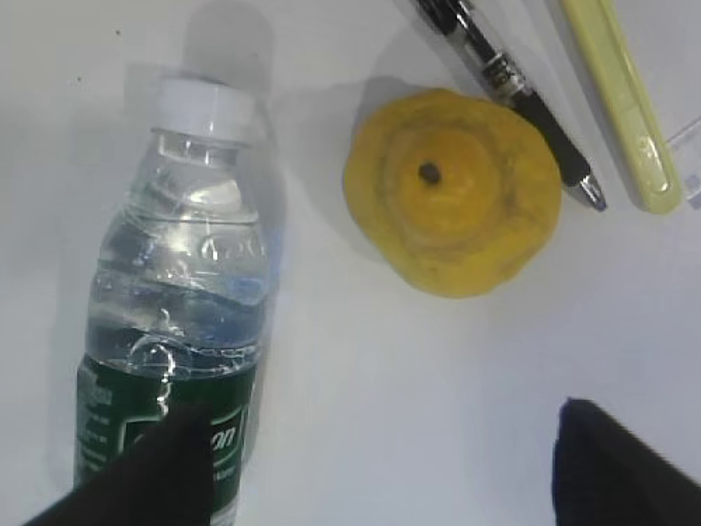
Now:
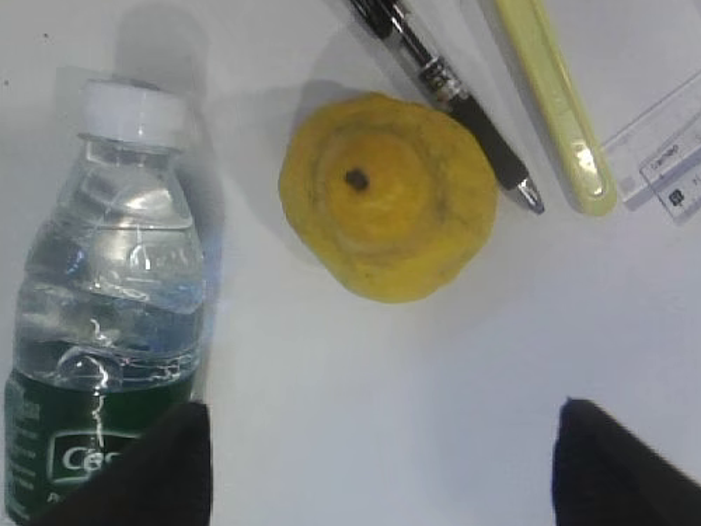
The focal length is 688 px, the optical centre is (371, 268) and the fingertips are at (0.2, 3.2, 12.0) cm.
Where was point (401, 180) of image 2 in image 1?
[473, 175]
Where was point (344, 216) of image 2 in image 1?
[414, 210]
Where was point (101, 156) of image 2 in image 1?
[173, 150]
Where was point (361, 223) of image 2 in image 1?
[431, 217]
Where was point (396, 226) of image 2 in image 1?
[465, 220]
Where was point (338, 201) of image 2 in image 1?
[409, 195]
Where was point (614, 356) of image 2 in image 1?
[675, 359]
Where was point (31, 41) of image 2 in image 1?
[104, 38]
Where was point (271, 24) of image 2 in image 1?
[336, 21]
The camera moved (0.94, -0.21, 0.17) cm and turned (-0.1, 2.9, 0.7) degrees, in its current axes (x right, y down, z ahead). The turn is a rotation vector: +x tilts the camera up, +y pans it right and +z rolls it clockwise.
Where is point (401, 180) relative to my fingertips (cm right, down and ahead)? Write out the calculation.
Match in image 1: (473, 175)
Lens distortion: small
Corrected for the turn = (473, 175) rotated by (0.1, -2.9, -0.7) degrees = (437, 173)
Parallax in x = 437 − 401 = 36 px
Pixels from centre = 437 − 371 = 66 px
Depth = (focal length × move right − pixels from centre × move ahead) / parallax = (688 × 0.94 − 66 × 0.17) / 36 = (646.72 − 11.22) / 36 = 635.5 / 36 = 17.7 cm
Right of the camera = (x − centre x) × depth / focal length = (401 − 371) × 17.7 / 688 = 0.8 cm
Down from the camera = (y − centre y) × depth / focal length = (180 − 268) × 17.7 / 688 = -2.3 cm
From the fingertips = (right, down, depth) − fingertips = (0.8, -2.3, 17.7) − (0.2, 3.2, 12.0) = (0.6, -5.5, 5.7) cm
Between the fingers? no
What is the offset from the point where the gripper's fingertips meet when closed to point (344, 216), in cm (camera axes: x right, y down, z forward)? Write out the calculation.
Match in image 1: (414, 210)
Lens distortion: small
Corrected for the turn = (414, 210) rotated by (0.1, -2.9, -0.7) degrees = (378, 209)
Parallax in x = 378 − 344 = 34 px
Pixels from centre = 378 − 371 = 7 px
Depth = (focal length × move right − pixels from centre × move ahead) / parallax = (688 × 0.94 − 7 × 0.17) / 34 = (646.72 − 1.19) / 34 = 645.53 / 34 = 19.0 cm
Right of the camera = (x − centre x) × depth / focal length = (344 − 371) × 19.0 / 688 = -0.7 cm
Down from the camera = (y − centre y) × depth / focal length = (216 − 268) × 19.0 / 688 = -1.4 cm
From the fingertips = (right, down, depth) − fingertips = (-0.7, -1.4, 19.0) − (0.2, 3.2, 12.0) = (-0.9, -4.6, 7.0) cm
Between the fingers? no
